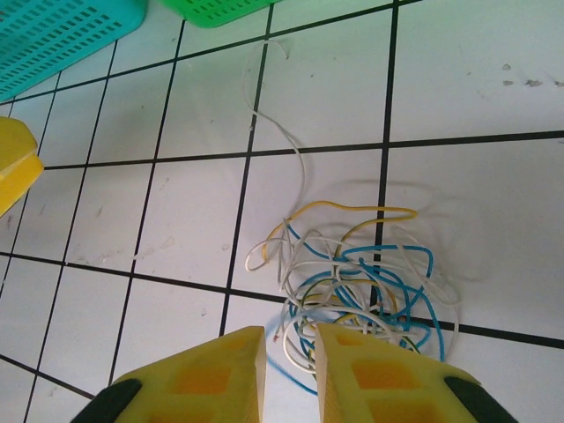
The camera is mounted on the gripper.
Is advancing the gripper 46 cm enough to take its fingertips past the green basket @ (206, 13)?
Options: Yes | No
Yes
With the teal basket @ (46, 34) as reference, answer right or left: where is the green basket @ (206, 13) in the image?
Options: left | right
right
